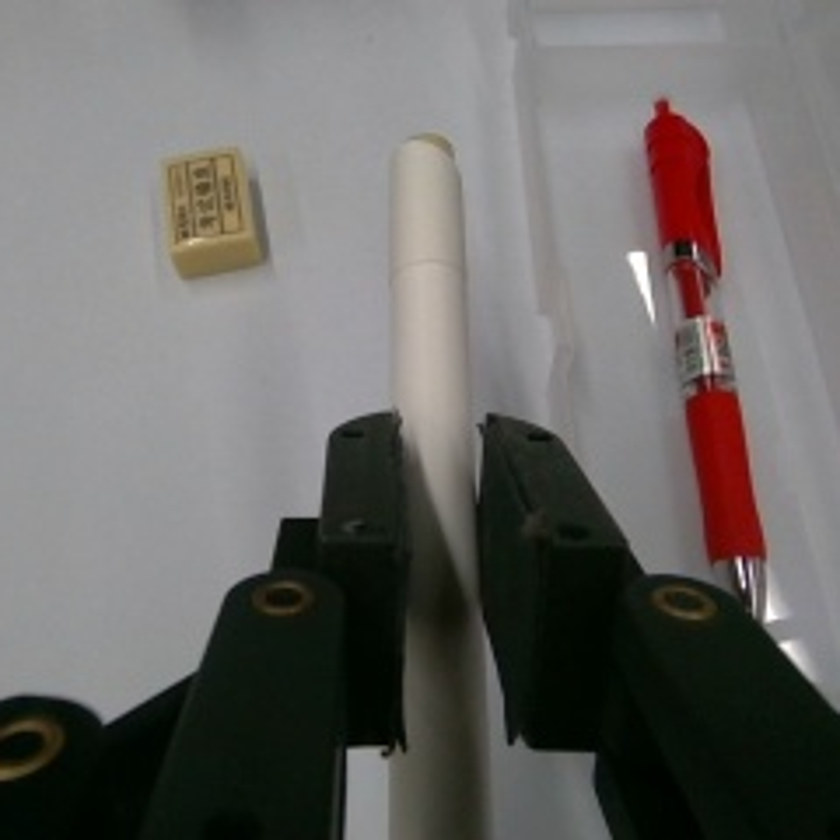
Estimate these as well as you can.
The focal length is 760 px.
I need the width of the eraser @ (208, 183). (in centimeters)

2.2 cm.

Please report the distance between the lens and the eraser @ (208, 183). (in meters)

0.204 m.

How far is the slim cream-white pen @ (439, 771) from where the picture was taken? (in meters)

0.082 m.

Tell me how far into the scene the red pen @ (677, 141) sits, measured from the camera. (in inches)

8.1 in.

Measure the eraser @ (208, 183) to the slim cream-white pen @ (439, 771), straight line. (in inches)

6.6 in.

